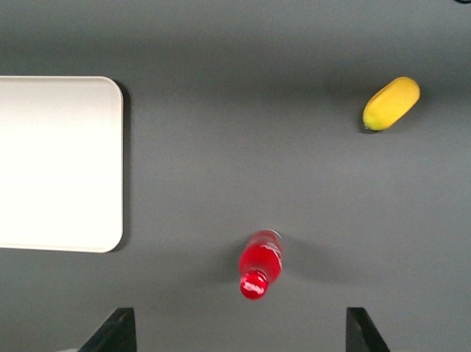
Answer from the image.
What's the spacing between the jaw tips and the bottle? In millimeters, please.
243
